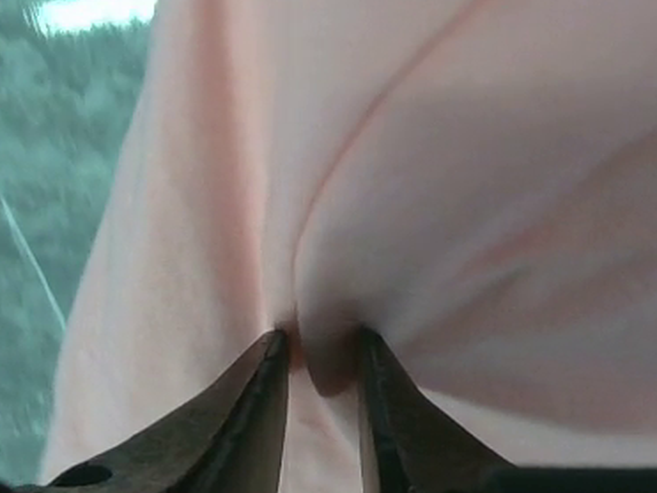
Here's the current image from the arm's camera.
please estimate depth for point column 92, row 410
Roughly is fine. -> Around 7 inches.
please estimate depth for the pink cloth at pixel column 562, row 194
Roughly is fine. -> Around 5 inches.
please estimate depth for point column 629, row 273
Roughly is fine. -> Around 5 inches.
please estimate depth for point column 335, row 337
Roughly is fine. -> Around 6 inches.
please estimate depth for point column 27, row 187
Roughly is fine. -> Around 6 inches.
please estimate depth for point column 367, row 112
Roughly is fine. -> Around 5 inches.
